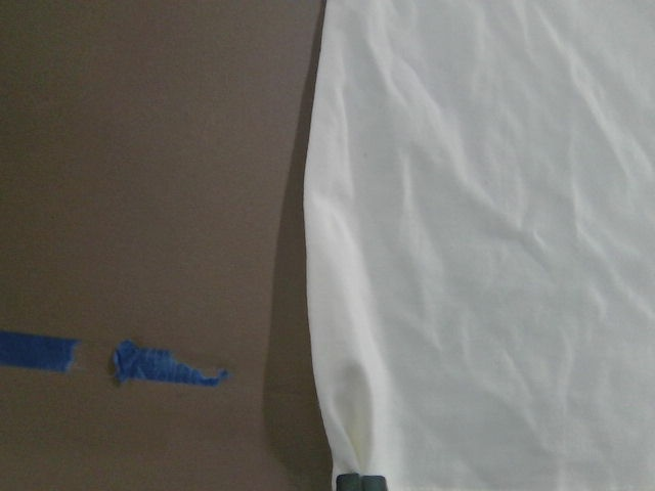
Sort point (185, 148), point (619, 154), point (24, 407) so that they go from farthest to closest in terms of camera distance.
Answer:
point (619, 154) > point (185, 148) > point (24, 407)

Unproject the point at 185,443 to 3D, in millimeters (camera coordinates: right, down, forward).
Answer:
(-47, 65, 158)

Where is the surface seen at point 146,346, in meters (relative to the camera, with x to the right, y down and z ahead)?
(-0.060, 0.032, 0.157)

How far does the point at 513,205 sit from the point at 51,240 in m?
0.178

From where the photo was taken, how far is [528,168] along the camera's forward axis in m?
0.212

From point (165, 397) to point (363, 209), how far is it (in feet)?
0.320

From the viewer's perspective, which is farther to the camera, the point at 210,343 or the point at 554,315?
the point at 554,315

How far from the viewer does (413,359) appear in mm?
185

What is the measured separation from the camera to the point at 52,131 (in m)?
0.156

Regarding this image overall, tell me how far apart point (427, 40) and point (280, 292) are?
124mm

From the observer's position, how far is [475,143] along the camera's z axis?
8.06 inches

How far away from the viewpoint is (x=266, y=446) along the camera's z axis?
0.165 m

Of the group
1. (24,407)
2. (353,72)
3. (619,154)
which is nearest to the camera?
(24,407)

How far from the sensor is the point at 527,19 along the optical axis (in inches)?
8.71

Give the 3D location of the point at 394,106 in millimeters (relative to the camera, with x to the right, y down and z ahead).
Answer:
(27, -58, 194)

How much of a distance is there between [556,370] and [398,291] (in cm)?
8.1

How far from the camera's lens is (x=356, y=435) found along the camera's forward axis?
0.544 feet

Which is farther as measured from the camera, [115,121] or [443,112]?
[443,112]

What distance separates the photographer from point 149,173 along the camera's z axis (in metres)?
0.164

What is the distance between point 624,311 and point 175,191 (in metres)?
0.204

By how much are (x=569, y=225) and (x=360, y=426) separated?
0.430ft

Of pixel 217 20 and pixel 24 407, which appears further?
pixel 217 20

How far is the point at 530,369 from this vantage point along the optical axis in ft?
0.659
